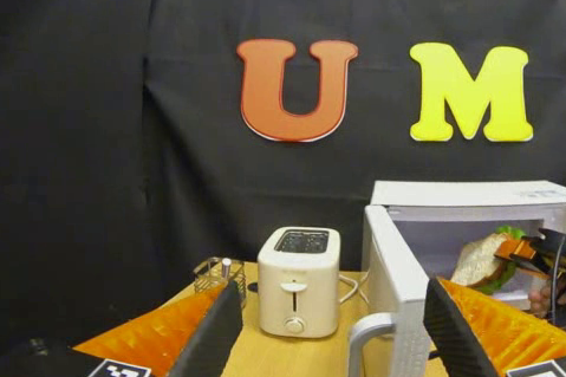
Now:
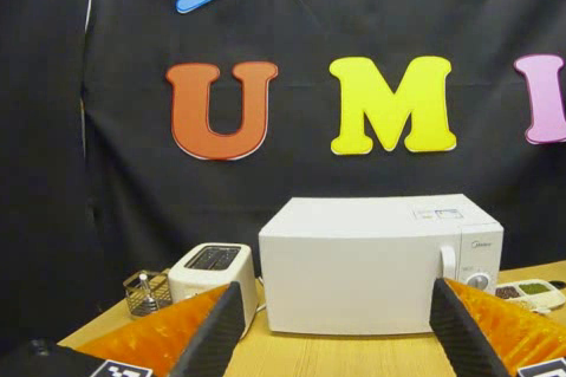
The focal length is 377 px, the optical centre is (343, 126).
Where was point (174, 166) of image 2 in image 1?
[240, 146]
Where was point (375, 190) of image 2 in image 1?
[457, 177]
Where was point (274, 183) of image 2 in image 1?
[350, 168]
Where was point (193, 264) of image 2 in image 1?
[281, 247]
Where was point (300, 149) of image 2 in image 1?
[377, 133]
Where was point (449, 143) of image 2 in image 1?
[526, 133]
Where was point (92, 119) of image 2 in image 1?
[151, 93]
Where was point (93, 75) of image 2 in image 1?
[155, 46]
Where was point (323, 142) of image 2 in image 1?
[402, 127]
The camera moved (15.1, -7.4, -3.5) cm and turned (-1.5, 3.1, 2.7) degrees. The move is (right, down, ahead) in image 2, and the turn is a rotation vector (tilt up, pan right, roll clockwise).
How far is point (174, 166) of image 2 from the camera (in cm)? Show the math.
Match in image 1: (240, 146)
Lens distortion: too large to triangulate
Depth by eye ≈ 92.5 cm
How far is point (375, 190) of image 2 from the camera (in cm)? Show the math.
Match in image 1: (457, 177)
Lens distortion: too large to triangulate
Depth by eye ≈ 96.0 cm
